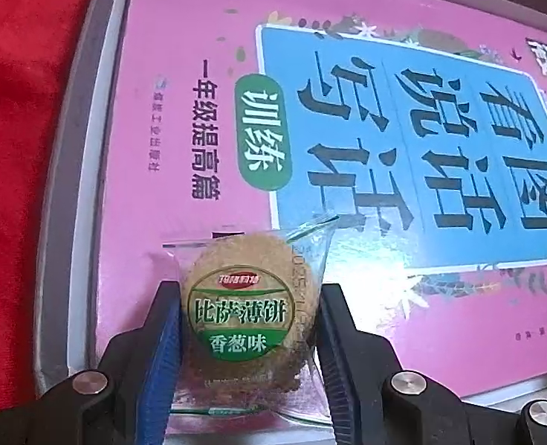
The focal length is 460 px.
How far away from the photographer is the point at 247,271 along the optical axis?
4.36 inches

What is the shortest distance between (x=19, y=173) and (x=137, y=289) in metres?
0.056

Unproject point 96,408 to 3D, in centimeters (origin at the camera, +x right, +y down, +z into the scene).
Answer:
(-3.1, 3.4, 7.2)

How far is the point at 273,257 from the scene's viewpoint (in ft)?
0.372

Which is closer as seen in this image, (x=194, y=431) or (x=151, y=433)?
(x=151, y=433)

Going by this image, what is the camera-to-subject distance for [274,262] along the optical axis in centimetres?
11.3

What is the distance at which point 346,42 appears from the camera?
0.199m

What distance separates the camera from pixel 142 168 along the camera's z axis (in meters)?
0.149

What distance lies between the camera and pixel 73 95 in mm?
124

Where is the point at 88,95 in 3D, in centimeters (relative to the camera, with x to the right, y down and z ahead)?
(-6.0, -4.0, 13.5)

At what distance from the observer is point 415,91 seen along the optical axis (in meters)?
0.198

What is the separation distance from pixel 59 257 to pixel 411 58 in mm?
179

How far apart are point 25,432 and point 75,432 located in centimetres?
1.1

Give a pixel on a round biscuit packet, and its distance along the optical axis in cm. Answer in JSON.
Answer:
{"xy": [245, 315], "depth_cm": 10.6}

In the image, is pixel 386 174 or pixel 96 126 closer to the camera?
pixel 96 126

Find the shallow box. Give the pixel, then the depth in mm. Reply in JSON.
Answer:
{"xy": [86, 143], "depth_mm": 135}

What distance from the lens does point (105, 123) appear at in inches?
5.97

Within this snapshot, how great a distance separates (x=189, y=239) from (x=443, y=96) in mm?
138

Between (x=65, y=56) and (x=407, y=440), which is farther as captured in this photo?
(x=65, y=56)
